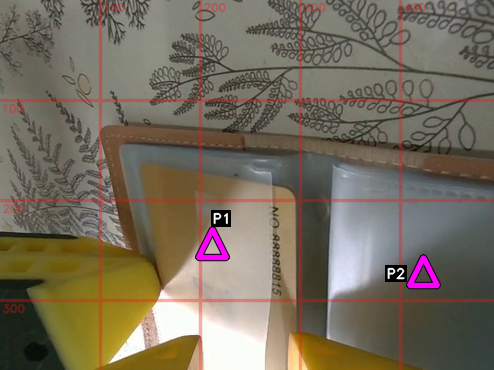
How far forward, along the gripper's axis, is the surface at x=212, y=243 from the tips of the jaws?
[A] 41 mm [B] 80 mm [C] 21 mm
C
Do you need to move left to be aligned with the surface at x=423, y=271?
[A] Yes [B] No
B
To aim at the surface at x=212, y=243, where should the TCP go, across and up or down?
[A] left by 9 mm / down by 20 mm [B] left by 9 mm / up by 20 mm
B
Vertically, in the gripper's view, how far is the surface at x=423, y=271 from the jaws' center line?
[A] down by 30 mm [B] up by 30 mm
B
